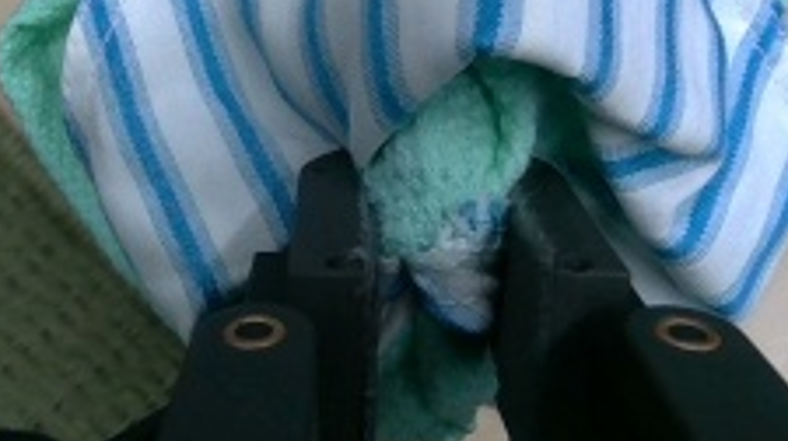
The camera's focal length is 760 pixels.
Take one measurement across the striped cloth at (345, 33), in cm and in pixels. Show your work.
True size ≈ 8.7 cm
Opposite edges: (66, 41), (784, 23)
Size in pixels = √((784 − 66)² + (41 − 23)²) = 718 px
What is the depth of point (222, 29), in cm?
9.5
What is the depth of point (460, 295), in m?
0.092
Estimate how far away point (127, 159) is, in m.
0.095
